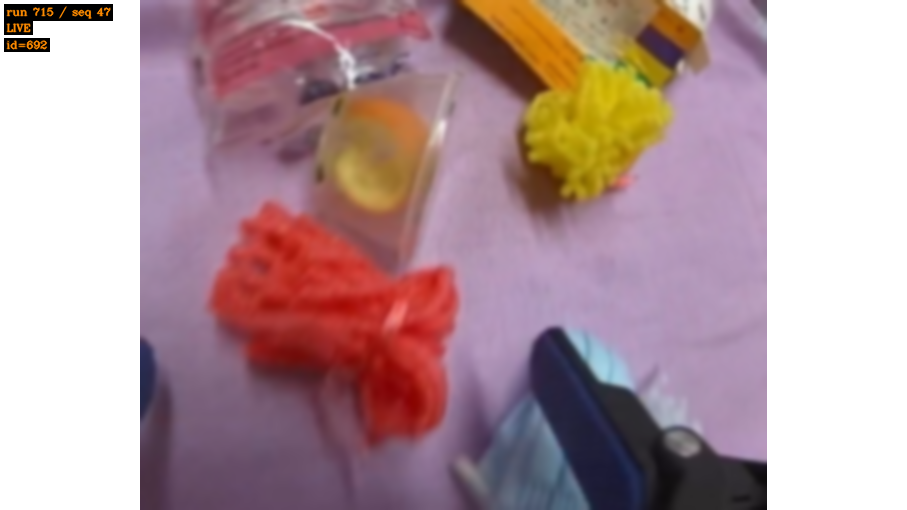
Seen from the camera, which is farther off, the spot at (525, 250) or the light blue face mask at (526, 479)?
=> the spot at (525, 250)
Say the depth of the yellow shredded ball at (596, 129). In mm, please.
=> 159 millimeters
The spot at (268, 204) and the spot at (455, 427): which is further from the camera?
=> the spot at (455, 427)
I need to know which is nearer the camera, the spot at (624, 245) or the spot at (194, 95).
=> the spot at (194, 95)
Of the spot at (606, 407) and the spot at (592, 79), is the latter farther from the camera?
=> yes
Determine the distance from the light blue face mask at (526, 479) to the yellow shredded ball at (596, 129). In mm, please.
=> 108 millimeters
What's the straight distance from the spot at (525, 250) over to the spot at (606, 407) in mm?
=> 101 millimeters
